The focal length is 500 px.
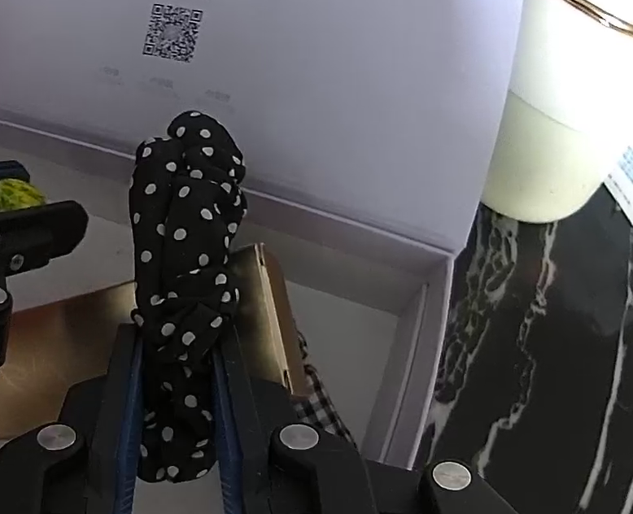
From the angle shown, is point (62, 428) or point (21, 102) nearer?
point (62, 428)

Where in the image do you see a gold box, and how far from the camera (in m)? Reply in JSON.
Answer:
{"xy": [73, 343], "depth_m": 0.138}

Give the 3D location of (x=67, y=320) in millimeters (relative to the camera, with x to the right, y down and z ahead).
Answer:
(-76, 21, 141)

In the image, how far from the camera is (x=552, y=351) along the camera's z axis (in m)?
0.211

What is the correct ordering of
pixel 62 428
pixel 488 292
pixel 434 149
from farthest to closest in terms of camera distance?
pixel 488 292, pixel 434 149, pixel 62 428

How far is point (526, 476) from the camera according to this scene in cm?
18.5

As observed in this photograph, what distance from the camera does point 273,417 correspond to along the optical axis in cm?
8.7

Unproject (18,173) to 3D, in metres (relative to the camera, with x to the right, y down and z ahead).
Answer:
(-0.103, -0.029, 0.151)

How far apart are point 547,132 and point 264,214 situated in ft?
0.389

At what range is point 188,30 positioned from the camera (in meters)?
0.149

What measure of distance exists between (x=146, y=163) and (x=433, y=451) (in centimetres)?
15.2

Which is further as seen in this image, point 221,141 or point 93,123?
point 93,123

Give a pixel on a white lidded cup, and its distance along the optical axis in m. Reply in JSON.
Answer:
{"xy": [587, 44], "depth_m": 0.146}

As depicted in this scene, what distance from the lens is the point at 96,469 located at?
0.066 meters

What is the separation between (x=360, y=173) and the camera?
0.512 feet

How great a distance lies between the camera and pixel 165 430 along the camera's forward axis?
0.102 metres

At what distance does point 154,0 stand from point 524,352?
206mm

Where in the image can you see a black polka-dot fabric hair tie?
[186, 239]

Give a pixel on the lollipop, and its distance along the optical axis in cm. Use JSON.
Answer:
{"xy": [2, 195], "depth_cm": 13.4}

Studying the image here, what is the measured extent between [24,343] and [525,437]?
0.199 meters

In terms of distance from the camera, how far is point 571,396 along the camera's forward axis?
0.203 meters
